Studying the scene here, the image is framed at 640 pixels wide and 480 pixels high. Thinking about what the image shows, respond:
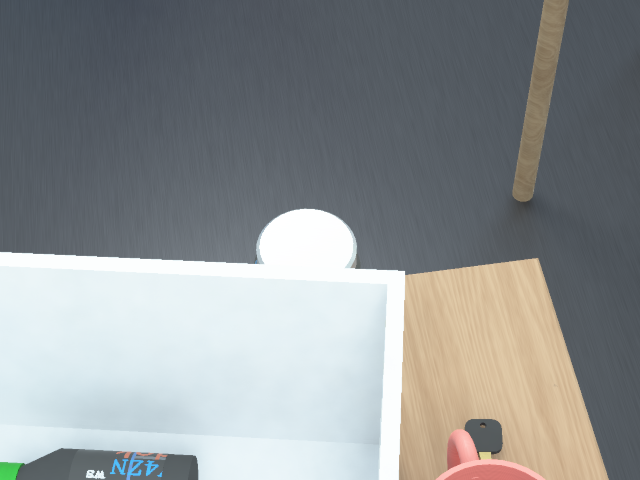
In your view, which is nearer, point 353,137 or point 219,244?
point 219,244

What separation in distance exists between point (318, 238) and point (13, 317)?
173mm

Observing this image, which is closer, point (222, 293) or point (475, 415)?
point (222, 293)

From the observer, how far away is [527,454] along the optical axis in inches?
31.00

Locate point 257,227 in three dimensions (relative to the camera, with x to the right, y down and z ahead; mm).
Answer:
(-83, -17, 1721)

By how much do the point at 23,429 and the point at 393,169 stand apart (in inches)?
41.09

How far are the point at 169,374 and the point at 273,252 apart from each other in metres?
0.094

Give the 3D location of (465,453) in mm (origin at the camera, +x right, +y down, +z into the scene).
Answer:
(78, 115, 698)

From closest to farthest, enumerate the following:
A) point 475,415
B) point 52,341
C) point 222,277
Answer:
point 222,277
point 52,341
point 475,415

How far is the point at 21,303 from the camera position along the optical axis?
69.3cm

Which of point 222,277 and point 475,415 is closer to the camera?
point 222,277

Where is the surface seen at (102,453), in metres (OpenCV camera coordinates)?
(-0.124, 0.122, 0.739)

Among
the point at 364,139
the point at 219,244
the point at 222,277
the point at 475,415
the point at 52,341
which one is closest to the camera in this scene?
the point at 222,277

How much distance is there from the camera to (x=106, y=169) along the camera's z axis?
1786 millimetres

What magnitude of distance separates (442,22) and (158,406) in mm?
1293

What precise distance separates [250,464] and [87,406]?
0.340 feet

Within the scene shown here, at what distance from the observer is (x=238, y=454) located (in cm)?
78.6

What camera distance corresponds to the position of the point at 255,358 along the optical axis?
72.1cm

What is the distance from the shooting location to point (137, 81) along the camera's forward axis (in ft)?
6.198

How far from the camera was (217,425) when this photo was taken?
2.572 ft

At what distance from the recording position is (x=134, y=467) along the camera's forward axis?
72.7cm

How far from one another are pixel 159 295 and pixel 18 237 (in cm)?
108.4

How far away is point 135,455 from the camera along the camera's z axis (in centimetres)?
73.8
